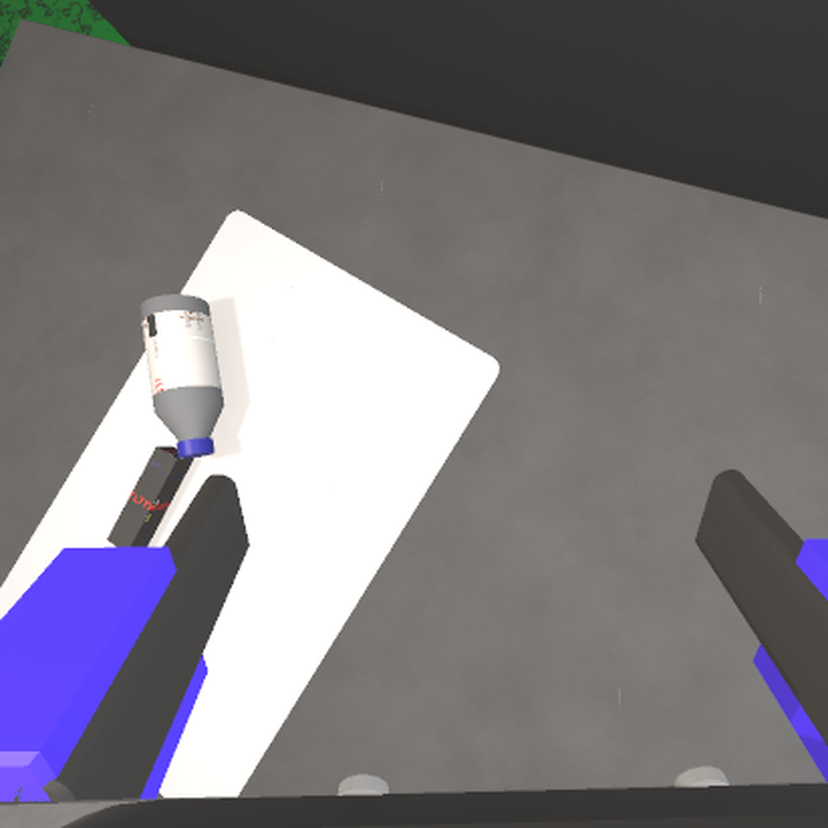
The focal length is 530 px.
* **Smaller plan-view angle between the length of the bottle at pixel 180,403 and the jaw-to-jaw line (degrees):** 79 deg
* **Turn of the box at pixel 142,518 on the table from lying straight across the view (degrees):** 61 deg
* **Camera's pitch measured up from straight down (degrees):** 14 deg
